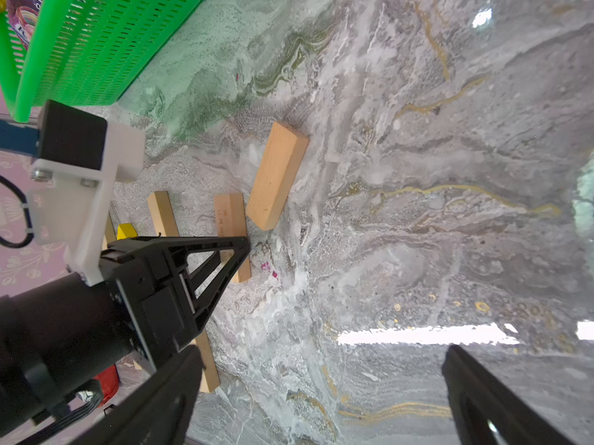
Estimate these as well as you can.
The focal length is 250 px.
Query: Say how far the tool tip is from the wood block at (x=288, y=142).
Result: Roughly 12.6 cm
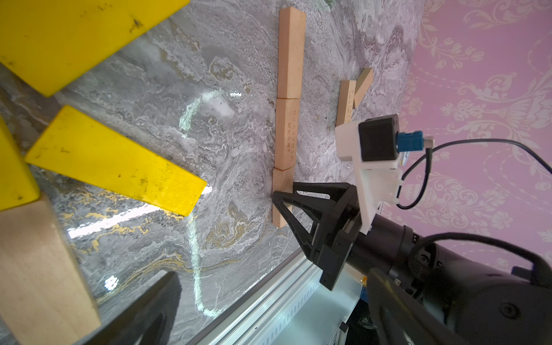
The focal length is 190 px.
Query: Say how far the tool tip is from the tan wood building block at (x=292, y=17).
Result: Roughly 20.2 cm
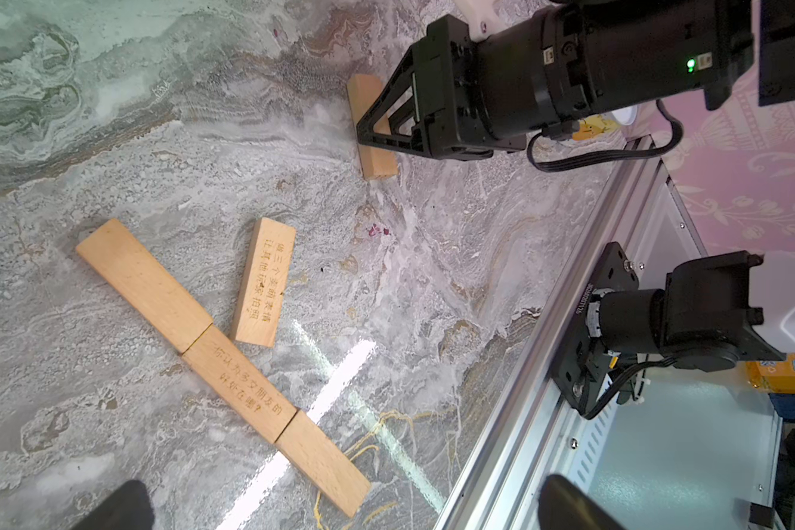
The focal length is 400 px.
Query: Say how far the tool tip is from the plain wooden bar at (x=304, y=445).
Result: Roughly 16.9 cm
